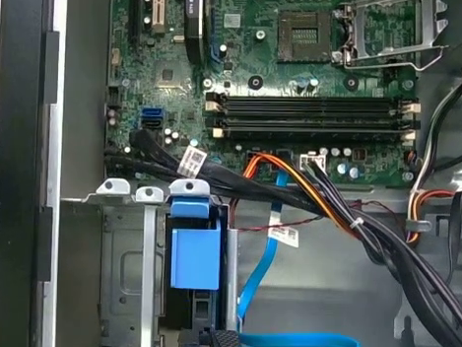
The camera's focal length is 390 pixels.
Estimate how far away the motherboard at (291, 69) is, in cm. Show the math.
Real span ≈ 24.0 cm
Edges: (110, 67), (414, 72)
Span in the image = √((414 − 110)² + (72 − 67)²) = 304 px
Distance from the camera = focal length × real span / span in the image = 390 × 24.0 / 304 = 30.8 cm
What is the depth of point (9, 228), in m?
0.161
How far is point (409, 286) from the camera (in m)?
0.212
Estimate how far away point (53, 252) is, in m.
0.167
